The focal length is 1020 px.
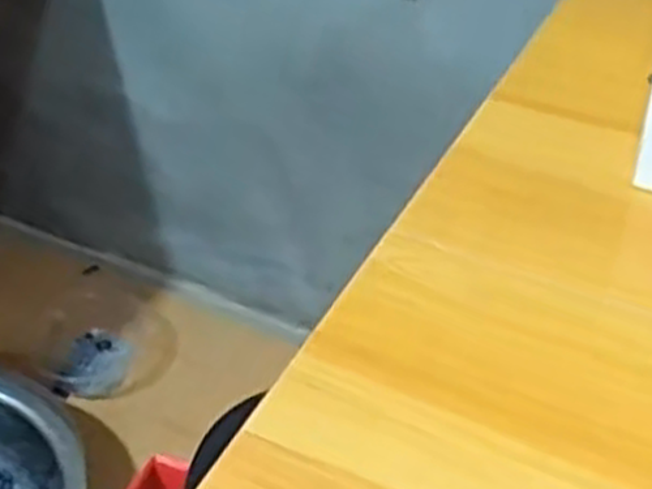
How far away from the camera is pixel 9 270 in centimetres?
129.5

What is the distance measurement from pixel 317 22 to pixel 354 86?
0.226 ft

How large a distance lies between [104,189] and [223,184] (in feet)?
0.77

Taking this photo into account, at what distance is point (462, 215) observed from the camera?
0.54 metres

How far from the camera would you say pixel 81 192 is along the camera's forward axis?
1.25 m

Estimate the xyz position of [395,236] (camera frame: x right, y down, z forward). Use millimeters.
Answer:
(35, -4, 527)

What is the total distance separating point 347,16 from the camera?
33.48 inches

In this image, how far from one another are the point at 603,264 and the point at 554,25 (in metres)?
0.23

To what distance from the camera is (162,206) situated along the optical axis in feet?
3.80

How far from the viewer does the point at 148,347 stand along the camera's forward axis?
115.7cm

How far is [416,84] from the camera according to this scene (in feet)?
2.88

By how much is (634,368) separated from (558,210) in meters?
0.11

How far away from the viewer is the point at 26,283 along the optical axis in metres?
1.29

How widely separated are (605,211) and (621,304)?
0.07m

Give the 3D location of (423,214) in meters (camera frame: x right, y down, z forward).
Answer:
(0.050, -0.015, 0.540)

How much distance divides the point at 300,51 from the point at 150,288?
1.646ft

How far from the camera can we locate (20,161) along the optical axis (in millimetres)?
1202

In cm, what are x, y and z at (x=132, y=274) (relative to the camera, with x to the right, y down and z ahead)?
(-24.9, 3.9, 129.0)
